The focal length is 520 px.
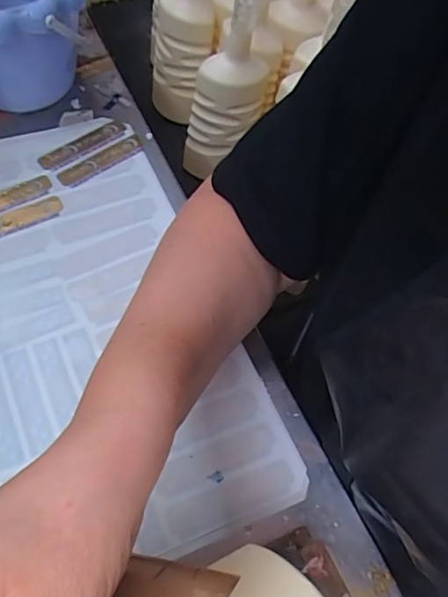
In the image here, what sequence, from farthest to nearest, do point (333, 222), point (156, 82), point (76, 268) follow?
1. point (156, 82)
2. point (76, 268)
3. point (333, 222)

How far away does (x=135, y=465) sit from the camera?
193 millimetres

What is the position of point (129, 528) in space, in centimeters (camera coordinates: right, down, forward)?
(-3.5, 8.5, 18.3)

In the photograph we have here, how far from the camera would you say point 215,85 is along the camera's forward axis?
70.0 centimetres

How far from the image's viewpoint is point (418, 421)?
10.03 inches

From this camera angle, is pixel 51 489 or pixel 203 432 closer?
pixel 51 489

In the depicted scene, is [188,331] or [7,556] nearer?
[7,556]

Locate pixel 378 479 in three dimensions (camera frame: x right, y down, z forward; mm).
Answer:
(85, 101, 285)

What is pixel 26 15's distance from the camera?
0.405 m

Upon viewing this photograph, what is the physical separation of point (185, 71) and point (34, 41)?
1.497 ft

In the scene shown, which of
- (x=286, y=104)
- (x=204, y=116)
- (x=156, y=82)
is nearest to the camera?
(x=286, y=104)

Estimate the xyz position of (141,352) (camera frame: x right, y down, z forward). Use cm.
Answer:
(-3.8, 2.5, 23.3)

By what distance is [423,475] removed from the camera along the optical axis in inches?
10.16

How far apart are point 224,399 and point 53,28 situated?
32.5 centimetres

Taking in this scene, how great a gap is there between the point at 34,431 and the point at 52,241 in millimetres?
169

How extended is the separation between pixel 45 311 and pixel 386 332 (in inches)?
10.55

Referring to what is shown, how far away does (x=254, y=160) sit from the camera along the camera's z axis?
13.23 inches

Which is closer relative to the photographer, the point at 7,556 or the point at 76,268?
the point at 7,556

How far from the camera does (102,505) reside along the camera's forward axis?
0.585 ft

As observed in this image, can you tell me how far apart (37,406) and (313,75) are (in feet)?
0.938

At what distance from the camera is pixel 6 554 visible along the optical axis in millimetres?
163

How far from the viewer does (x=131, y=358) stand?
23.0cm

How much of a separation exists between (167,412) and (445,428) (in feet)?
0.431
